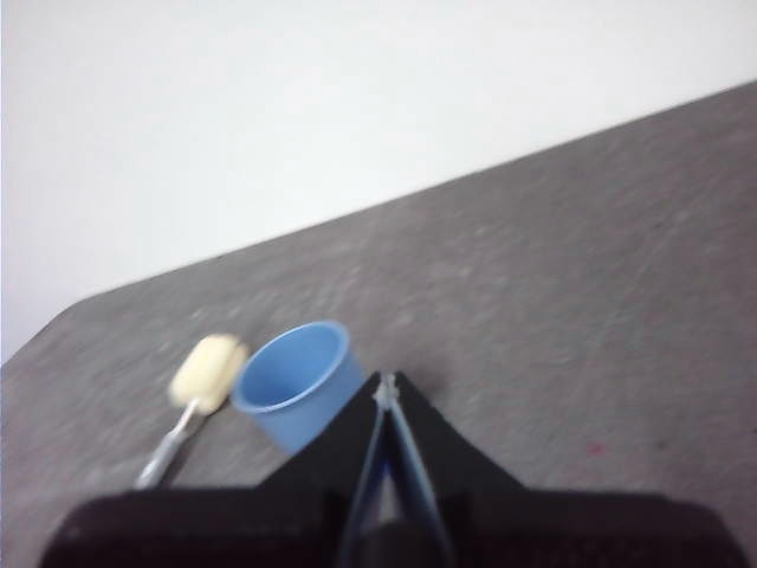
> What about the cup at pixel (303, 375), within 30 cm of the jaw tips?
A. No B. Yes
B.
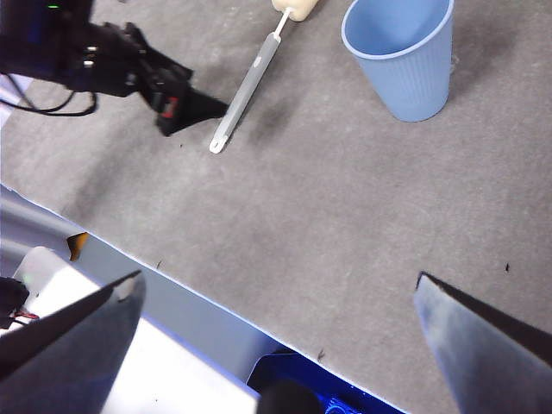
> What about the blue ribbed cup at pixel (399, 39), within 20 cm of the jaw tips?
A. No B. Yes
A.
